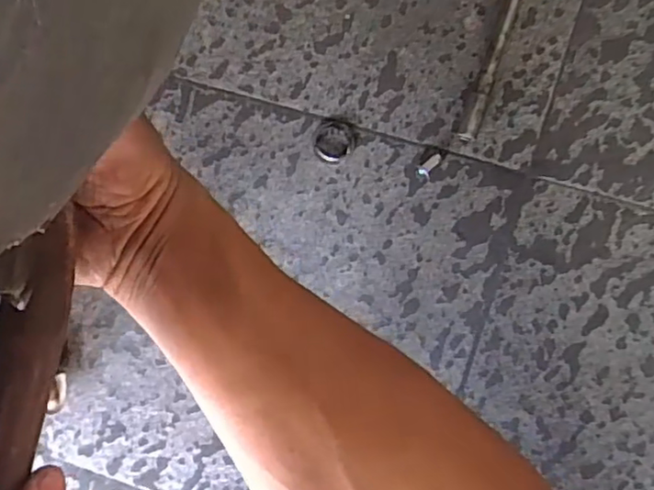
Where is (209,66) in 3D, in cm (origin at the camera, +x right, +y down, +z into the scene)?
(-8.3, -12.6, 42.8)

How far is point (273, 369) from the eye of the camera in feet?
0.785

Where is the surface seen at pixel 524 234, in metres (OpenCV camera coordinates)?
(0.132, -0.007, 0.405)

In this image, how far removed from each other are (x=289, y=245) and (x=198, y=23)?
0.170m

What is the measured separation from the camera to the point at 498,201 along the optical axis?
1.332ft

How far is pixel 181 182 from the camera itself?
0.259 meters

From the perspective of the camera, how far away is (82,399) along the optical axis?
1.490 feet

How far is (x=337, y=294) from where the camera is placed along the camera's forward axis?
1.395 feet

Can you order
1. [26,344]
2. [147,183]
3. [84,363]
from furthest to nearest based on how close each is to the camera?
[84,363]
[147,183]
[26,344]

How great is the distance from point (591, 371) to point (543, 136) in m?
0.159

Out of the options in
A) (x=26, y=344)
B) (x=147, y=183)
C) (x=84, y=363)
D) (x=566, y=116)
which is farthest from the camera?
(x=84, y=363)

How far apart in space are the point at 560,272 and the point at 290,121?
210 millimetres

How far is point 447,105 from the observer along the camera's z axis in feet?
1.338

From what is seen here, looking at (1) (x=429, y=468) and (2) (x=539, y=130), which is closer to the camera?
(1) (x=429, y=468)

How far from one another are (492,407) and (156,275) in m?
0.264

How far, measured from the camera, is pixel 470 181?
1.336 ft

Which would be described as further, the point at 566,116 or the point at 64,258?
the point at 566,116

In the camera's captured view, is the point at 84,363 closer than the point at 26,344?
No

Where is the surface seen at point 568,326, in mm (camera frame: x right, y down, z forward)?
(160, 54, 402)

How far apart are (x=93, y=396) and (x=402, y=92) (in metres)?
0.317

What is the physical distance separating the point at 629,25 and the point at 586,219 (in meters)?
0.128

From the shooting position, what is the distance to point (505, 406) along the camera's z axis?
1.351 ft

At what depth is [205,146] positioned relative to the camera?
1.418ft
